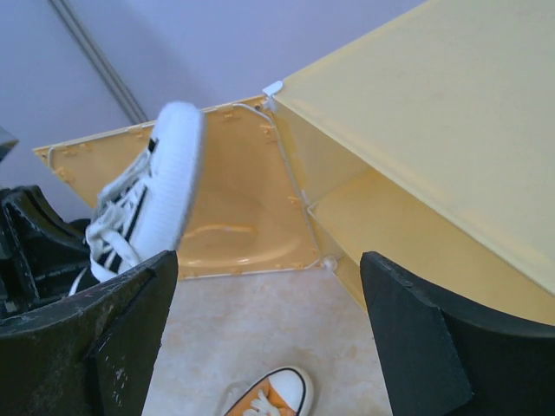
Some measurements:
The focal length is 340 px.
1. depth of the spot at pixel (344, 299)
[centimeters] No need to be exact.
~57 centimeters.
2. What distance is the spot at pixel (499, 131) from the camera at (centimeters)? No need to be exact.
~23 centimeters.
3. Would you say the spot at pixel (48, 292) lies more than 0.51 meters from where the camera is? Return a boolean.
False
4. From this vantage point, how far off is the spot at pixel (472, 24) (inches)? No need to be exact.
~13 inches.
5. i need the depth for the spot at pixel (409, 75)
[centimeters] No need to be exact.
~31 centimeters.
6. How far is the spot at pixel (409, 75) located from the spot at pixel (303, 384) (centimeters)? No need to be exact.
~40 centimeters.
